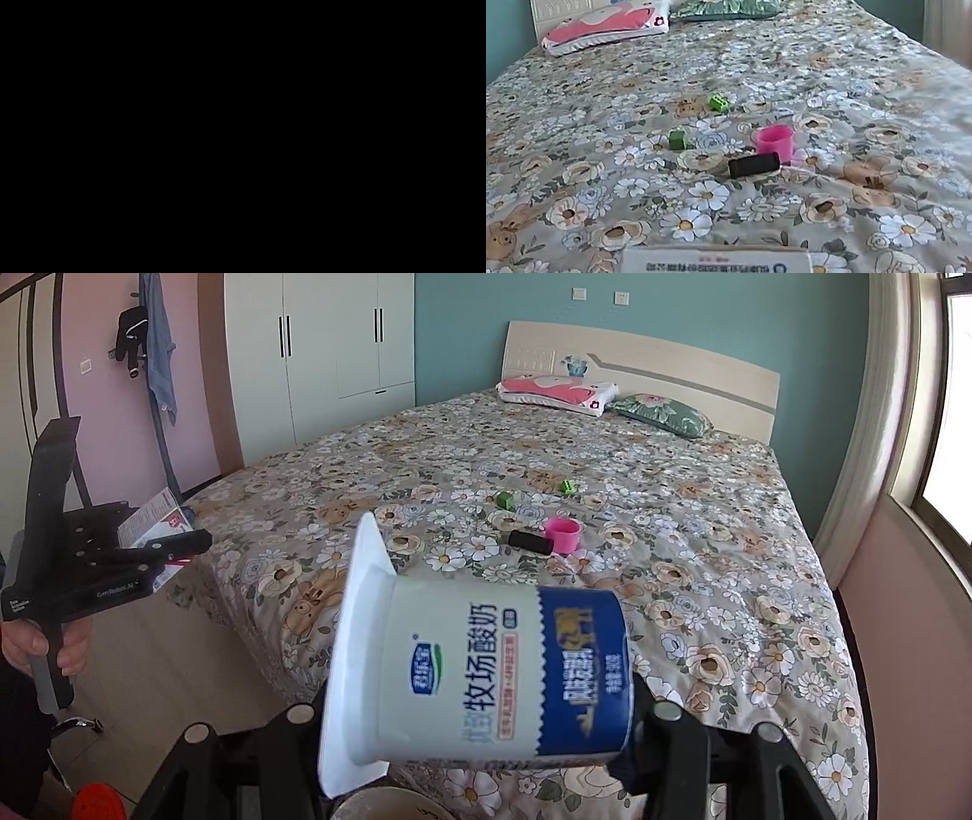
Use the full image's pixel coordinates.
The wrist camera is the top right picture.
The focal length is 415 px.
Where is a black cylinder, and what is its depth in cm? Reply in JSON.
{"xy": [754, 165], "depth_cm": 69.1}
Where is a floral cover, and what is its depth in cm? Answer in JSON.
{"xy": [714, 176], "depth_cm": 71.4}
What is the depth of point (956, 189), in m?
0.581
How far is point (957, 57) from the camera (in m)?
1.845
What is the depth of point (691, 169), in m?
0.739
